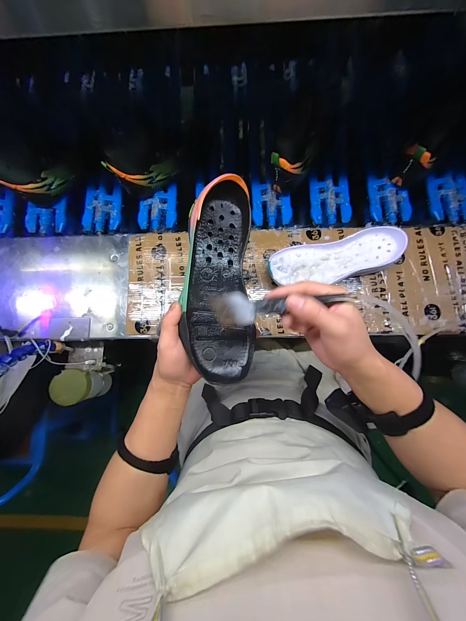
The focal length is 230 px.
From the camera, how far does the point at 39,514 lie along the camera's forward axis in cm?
98.1

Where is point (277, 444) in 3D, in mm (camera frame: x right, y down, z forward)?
(58, 173, 296)

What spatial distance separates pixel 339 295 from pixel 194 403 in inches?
15.95

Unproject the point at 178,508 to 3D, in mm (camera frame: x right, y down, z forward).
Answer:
(-55, 200, 231)

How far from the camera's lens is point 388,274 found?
1.605 ft

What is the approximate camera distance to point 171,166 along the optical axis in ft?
1.756

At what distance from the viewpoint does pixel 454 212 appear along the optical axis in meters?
0.549

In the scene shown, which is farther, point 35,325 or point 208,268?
point 35,325

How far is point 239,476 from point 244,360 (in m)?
0.134

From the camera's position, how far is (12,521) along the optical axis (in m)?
0.928

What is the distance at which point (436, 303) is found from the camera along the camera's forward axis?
479 mm

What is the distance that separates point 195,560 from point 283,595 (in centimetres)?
6.8

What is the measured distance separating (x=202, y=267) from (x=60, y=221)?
502 mm

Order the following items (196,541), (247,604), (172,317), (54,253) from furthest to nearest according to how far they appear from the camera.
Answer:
1. (54,253)
2. (172,317)
3. (196,541)
4. (247,604)

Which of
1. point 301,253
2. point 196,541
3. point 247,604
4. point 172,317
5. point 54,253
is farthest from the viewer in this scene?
point 54,253

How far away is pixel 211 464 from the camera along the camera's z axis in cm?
28.6

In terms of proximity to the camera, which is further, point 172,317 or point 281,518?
point 172,317

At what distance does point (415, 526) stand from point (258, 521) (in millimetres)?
132

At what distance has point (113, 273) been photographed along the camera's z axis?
52.1cm

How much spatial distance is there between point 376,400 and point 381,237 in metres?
0.350

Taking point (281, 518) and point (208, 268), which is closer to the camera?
point (281, 518)

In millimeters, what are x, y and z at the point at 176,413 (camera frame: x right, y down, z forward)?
(-84, 155, 343)

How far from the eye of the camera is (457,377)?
0.619m
